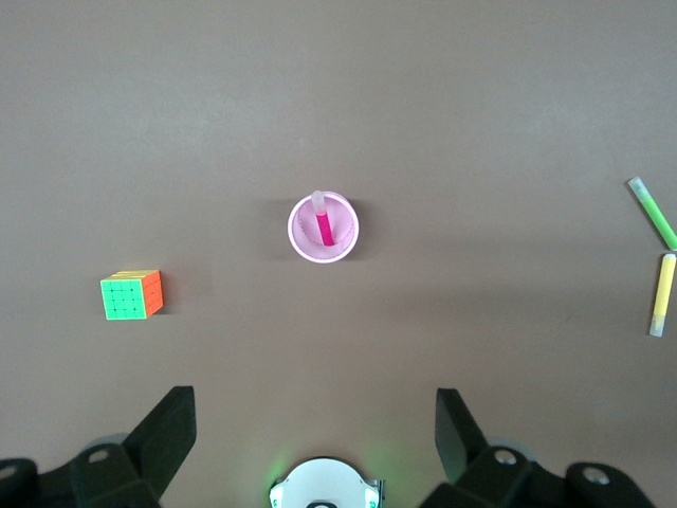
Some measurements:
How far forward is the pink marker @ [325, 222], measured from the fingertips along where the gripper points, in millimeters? 399
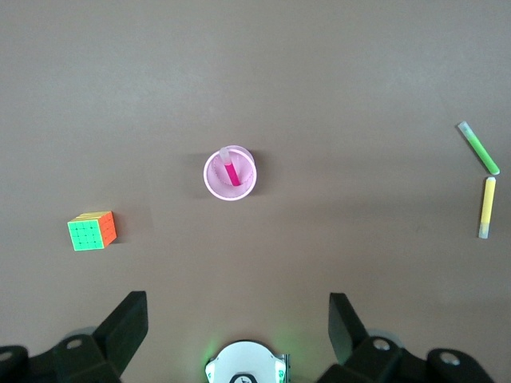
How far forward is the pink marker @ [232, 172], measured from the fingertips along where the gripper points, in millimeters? 414
